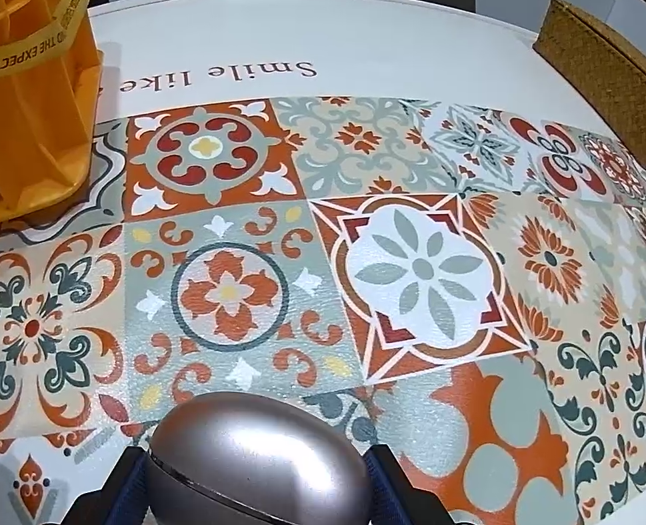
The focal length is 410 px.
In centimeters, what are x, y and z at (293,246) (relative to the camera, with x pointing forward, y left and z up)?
(19.4, 1.4, 0.8)

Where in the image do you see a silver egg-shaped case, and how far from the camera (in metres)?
(257, 489), 0.084 metres

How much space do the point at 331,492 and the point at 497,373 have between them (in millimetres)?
116

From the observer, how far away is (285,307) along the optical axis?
173 mm

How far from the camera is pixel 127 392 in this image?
14.1cm

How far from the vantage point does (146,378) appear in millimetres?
145

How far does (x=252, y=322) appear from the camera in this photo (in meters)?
0.167

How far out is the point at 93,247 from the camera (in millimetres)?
176

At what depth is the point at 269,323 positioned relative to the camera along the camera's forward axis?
0.551 feet

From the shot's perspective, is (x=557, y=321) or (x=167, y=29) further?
(x=167, y=29)

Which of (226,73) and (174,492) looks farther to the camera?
(226,73)

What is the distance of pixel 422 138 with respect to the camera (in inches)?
10.43

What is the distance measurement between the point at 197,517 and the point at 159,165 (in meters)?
0.189

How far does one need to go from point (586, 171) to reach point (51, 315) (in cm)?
39.4

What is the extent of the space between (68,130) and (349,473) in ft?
0.686

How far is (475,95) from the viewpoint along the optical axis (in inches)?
12.84

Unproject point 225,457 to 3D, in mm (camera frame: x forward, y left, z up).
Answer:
(87, 22, -46)

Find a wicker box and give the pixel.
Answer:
(624, 89)

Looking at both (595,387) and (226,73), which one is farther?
(226,73)
